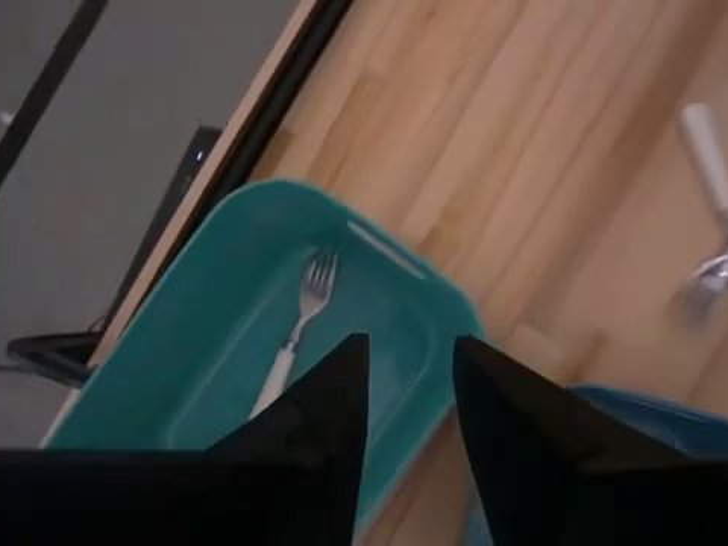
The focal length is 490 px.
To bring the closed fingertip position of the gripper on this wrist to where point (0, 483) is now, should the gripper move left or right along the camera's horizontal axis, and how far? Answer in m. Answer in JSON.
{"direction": "left", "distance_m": 0.038}

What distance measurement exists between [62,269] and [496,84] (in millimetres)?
1333

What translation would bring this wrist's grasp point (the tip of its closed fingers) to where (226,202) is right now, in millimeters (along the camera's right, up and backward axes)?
(-93, 61, -181)

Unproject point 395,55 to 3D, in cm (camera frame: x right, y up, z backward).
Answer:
(2.6, 18.1, -41.0)

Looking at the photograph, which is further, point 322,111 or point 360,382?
point 322,111

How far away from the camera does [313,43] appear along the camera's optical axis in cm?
40.6

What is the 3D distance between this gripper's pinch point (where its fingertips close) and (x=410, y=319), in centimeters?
27.9

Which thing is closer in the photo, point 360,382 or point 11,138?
point 360,382

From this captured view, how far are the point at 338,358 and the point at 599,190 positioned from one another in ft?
1.161

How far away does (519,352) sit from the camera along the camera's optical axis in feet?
1.239

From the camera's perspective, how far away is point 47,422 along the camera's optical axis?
4.304 ft

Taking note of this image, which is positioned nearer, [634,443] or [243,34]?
[634,443]

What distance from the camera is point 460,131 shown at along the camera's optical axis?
398 mm

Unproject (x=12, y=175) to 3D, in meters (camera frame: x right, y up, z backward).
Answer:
(-0.986, 0.274, -1.390)

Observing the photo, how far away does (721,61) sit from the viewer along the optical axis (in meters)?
0.376

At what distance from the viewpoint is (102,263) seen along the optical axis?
4.364 feet

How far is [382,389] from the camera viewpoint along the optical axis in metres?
0.386

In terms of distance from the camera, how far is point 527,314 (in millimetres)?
379

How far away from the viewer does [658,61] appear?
0.382 metres

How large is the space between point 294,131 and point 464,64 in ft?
0.494

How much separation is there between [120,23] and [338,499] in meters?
1.655

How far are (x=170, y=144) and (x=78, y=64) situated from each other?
0.378 meters

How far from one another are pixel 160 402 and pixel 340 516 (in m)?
0.349

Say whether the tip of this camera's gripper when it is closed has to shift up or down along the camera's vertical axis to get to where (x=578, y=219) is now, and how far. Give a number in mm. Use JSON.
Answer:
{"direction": "up", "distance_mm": 62}

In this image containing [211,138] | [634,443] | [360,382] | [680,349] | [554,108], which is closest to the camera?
[634,443]

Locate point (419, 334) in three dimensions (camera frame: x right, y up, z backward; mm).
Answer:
(44, -48, -384)

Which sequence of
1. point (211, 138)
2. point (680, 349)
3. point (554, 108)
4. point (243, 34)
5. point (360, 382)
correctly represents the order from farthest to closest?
1. point (243, 34)
2. point (211, 138)
3. point (554, 108)
4. point (680, 349)
5. point (360, 382)
